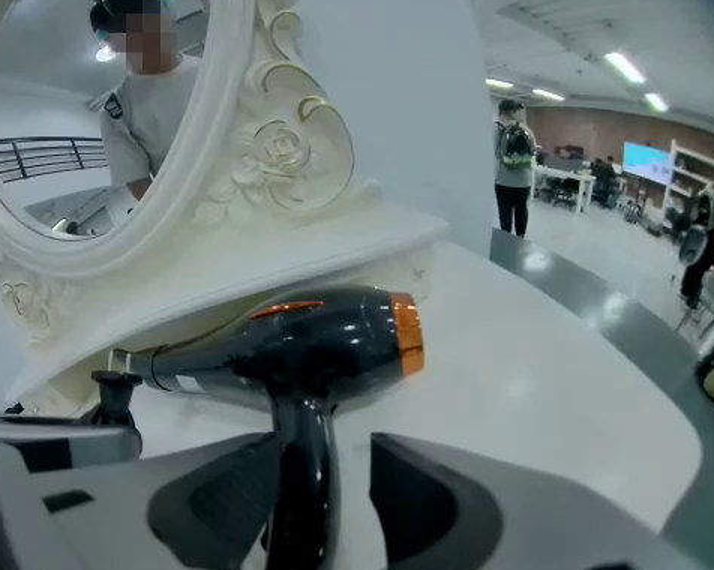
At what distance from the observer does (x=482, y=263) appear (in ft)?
1.03

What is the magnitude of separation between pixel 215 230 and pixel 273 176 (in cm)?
9.9

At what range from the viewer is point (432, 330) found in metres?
0.22

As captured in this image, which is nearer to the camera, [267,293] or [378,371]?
[378,371]

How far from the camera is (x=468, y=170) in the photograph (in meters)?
0.38

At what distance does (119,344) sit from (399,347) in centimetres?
28.1

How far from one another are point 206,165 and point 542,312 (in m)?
0.40

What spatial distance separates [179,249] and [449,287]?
0.35 meters

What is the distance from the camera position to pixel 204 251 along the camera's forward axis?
25.7 centimetres

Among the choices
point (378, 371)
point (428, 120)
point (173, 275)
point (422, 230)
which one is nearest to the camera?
point (378, 371)

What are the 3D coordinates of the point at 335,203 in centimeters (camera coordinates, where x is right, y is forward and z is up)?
(-2.6, 28.0, 10.3)

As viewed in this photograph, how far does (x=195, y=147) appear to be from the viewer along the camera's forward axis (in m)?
0.20

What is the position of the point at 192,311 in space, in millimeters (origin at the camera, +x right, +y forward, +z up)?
(-143, 168, -20)

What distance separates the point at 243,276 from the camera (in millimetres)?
184

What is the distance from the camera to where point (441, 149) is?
34.3 cm

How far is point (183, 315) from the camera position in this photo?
0.551 ft

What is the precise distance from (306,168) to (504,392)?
0.960ft

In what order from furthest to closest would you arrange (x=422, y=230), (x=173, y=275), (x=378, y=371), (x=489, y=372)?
(x=173, y=275), (x=422, y=230), (x=489, y=372), (x=378, y=371)

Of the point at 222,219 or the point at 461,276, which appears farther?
the point at 461,276

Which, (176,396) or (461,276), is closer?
(176,396)

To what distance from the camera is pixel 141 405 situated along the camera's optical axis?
17.1cm

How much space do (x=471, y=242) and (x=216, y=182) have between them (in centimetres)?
45.1

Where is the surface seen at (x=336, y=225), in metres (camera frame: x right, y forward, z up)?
(-0.023, 0.262, 0.069)
